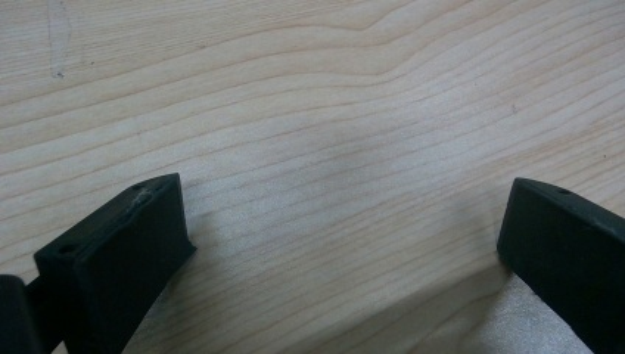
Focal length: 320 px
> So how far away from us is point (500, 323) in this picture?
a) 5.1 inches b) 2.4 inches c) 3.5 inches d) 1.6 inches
c
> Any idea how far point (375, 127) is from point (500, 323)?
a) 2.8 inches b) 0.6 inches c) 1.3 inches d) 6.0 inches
a
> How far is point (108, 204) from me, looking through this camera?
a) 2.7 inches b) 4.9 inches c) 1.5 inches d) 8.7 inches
a
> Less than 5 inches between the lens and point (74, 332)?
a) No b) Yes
b
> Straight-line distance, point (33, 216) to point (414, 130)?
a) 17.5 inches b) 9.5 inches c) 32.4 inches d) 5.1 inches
d
